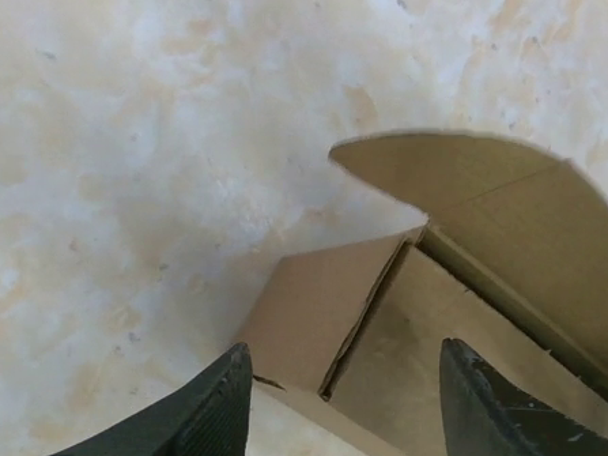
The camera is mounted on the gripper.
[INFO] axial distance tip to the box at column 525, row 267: 0.021m
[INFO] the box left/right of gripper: right
